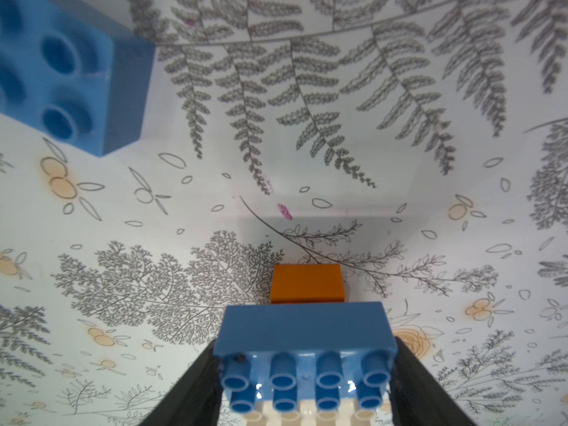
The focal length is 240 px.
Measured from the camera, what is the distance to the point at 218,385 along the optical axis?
0.288 ft

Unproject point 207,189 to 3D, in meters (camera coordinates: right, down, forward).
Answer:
(-0.030, -0.009, 0.098)

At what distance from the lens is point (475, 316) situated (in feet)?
0.411

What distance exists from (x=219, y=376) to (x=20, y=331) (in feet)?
0.475

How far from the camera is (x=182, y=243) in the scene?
0.112m

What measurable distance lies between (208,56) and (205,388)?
97mm

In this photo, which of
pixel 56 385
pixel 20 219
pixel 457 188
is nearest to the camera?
pixel 457 188

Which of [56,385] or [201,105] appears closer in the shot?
[201,105]

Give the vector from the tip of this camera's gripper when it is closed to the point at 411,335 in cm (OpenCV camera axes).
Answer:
(6.8, 1.7, 4.1)

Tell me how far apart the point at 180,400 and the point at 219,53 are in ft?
0.309

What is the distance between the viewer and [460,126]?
80 millimetres

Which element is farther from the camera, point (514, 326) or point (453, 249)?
point (514, 326)

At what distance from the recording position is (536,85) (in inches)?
2.84

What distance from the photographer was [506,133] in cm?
8.0

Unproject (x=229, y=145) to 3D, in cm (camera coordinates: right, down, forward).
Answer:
(-2.0, -2.3, 8.9)

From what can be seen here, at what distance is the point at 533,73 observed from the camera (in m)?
0.071

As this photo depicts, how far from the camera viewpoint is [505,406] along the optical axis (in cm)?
17.2

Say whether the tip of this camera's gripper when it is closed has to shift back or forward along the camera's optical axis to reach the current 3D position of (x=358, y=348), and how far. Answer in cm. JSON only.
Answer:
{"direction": "back", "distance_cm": 2.0}

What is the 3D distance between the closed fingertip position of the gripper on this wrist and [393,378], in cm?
3.4

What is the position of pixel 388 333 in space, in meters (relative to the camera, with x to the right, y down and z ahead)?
(0.036, 0.038, 0.078)

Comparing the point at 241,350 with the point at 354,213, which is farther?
the point at 354,213

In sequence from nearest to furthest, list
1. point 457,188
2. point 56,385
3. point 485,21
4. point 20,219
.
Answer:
point 485,21 → point 457,188 → point 20,219 → point 56,385

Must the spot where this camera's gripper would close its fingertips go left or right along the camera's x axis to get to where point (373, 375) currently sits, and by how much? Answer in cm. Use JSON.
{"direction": "right", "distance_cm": 2.2}

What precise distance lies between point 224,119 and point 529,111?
0.106 m

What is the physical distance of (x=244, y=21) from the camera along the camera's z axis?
0.234 feet

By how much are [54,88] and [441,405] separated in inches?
4.95

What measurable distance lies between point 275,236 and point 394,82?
0.071 metres
